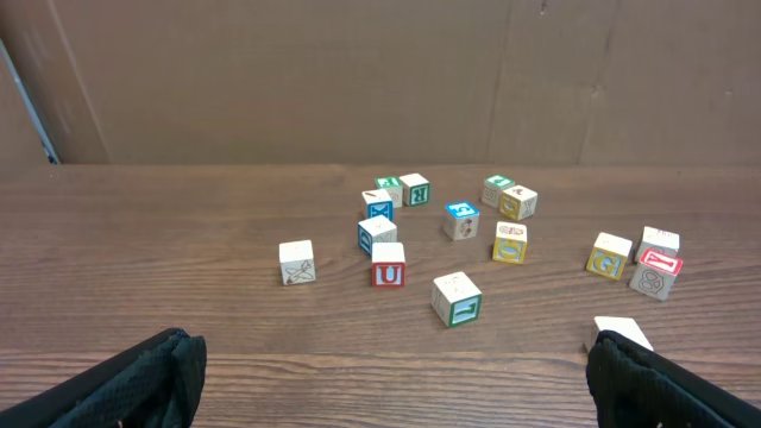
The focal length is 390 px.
To line up with the white cube at (297, 257), the gripper should sidestep left.
The correct sideways move for the gripper to line up with the pale cube at (456, 295) is to the right.
